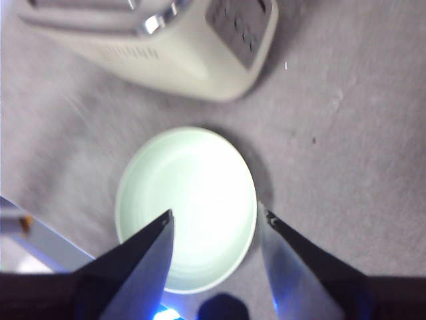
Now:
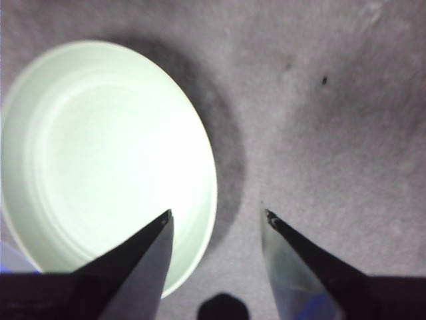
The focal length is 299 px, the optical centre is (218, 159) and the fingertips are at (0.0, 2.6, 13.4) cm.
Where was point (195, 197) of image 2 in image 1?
[242, 215]
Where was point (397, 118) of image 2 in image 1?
[356, 157]
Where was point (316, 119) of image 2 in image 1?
[311, 162]
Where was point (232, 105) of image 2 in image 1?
[263, 157]
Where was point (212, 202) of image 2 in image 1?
[253, 218]
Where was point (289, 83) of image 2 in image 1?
[294, 143]
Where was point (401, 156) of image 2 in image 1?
[362, 177]
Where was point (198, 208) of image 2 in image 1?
[243, 223]
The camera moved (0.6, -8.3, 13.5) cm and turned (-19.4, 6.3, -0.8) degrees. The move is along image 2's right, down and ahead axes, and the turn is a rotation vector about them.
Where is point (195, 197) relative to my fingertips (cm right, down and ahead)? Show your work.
Match in image 1: (242, 215)
Lens distortion: small
Without the rotation = (242, 215) rotated by (19.4, -6.3, 0.8) degrees = (209, 113)
Disparity in y = 113 - 197 = -84 px
Pixels from centre = 113 - 159 = -46 px
Depth = (focal length · move down - pixels from centre · move ahead) / disparity = (299 · (-8.3) - (-46) · 13.5) / (-84) = (-2481.7 - (-621)) / (-84) = -1860.7 / (-84) = 22.2 cm
Right of the camera = (x - centre x) · depth / focal length = (195 - 218) · 22.2 / 299 = -1.7 cm
Down from the camera = (y - centre y) · depth / focal length = (197 - 159) · 22.2 / 299 = 2.8 cm
Offset = (right, down, depth) - fingertips = (-1.7, 2.8, 22.2) - (0.0, 2.6, 13.4) = (-1.7, 0.2, 8.8) cm
Between the fingers? no
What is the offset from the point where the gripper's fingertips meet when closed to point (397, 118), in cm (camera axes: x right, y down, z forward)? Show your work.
Match in image 1: (356, 157)
Lens distortion: small
Without the rotation = (356, 157) rotated by (19.4, -6.3, 0.8) degrees = (325, 56)
Disparity in x = 325 - 397 = -72 px
Pixels from centre = 325 - 218 = 107 px
Depth = (focal length · move right - pixels from centre · move ahead) / disparity = (299 · 0.6 - 107 · 13.5) / (-72) = (179.4 - 1444.5) / (-72) = -1265.1 / (-72) = 17.6 cm
Right of the camera = (x - centre x) · depth / focal length = (397 - 218) · 17.6 / 299 = 10.5 cm
Down from the camera = (y - centre y) · depth / focal length = (118 - 159) · 17.6 / 299 = -2.4 cm
Offset = (right, down, depth) - fingertips = (10.5, -2.4, 17.6) - (0.0, 2.6, 13.4) = (10.5, -5.0, 4.2) cm
Between the fingers? no
